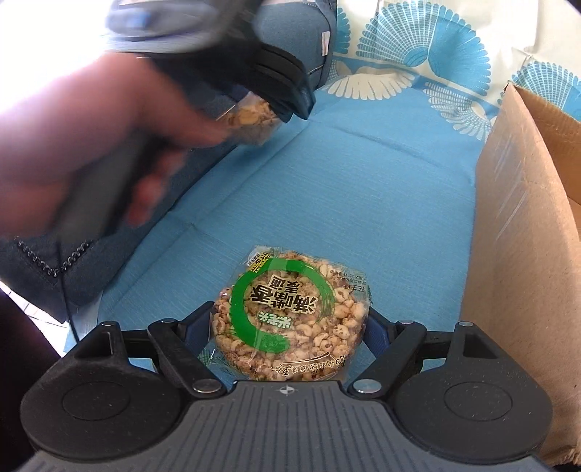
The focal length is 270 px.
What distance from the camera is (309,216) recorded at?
249 mm

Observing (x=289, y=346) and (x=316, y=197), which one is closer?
(x=289, y=346)

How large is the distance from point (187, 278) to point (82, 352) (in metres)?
0.152

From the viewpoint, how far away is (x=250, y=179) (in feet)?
0.950

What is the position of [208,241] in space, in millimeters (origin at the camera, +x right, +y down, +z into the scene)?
(-71, -1, 237)

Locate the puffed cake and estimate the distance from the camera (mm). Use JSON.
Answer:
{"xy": [291, 314], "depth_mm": 111}

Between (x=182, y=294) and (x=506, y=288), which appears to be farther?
(x=182, y=294)

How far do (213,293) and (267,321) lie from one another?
10.8 cm

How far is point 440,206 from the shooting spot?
0.248 m

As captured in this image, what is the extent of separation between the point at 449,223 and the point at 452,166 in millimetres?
104

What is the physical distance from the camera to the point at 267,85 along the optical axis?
147 mm

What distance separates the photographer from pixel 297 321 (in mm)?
109

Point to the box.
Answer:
(527,254)

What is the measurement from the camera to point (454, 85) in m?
0.374

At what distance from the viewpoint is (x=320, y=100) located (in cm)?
40.0

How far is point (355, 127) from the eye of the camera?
33.8cm

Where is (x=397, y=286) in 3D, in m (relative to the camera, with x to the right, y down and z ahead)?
(0.086, 0.034, 0.200)

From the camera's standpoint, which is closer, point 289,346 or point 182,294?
point 289,346

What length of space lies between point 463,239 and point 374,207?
0.312ft
